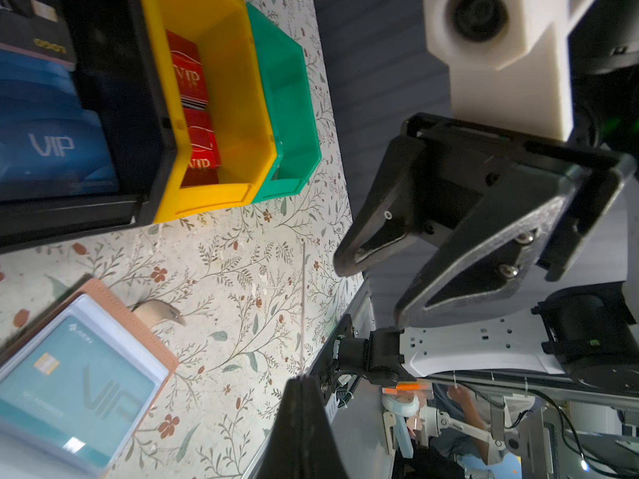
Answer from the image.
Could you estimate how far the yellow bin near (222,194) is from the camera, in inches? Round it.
Roughly 10 inches from the viewpoint.
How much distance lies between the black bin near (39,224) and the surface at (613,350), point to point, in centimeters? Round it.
I get 50 centimeters.
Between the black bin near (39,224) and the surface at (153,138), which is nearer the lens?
Pretty sure it's the black bin near (39,224).
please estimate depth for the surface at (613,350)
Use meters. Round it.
Approximately 0.31 meters.
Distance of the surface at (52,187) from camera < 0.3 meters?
yes
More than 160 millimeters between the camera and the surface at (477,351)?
yes
